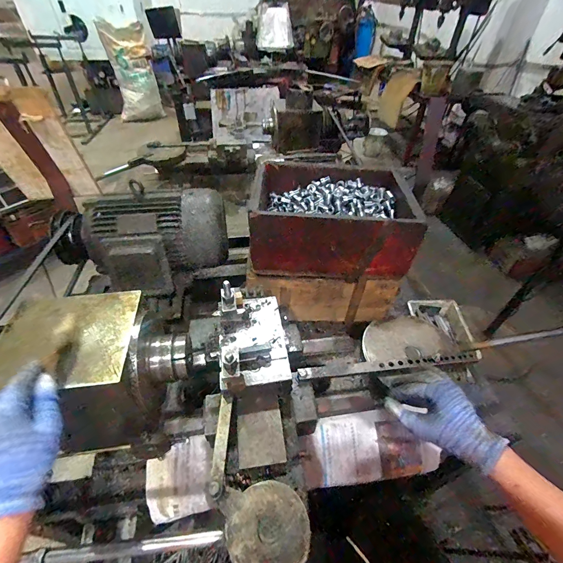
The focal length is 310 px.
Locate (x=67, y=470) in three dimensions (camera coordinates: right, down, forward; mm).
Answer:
(-382, 337, 546)

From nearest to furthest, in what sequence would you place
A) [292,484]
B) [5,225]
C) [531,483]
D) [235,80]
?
[531,483]
[292,484]
[5,225]
[235,80]

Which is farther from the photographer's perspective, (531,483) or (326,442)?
(326,442)

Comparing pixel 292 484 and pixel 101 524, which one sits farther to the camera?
pixel 101 524

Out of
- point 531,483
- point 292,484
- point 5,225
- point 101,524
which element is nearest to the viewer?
point 531,483

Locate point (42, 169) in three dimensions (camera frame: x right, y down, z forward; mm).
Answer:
(-615, -289, 787)

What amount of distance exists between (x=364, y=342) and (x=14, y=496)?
52.1 cm

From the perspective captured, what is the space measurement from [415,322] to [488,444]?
0.292 m

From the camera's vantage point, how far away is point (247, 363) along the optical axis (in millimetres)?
497

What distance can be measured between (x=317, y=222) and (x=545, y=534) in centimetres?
51.7

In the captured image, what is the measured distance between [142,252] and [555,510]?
2.342ft

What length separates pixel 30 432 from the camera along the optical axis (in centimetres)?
27.7

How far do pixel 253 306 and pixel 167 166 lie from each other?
0.955m

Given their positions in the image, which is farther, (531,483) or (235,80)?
(235,80)

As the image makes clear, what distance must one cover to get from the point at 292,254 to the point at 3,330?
1.592ft

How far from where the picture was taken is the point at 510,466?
0.357 metres

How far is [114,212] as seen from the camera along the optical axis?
2.144ft

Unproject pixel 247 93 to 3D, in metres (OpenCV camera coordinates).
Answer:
(-0.277, -1.547, 2.521)

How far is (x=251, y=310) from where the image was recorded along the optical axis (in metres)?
0.578

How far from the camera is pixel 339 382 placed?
583 millimetres

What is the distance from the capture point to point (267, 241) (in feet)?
2.057

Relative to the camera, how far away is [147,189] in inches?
55.62

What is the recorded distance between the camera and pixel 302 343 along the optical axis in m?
0.608
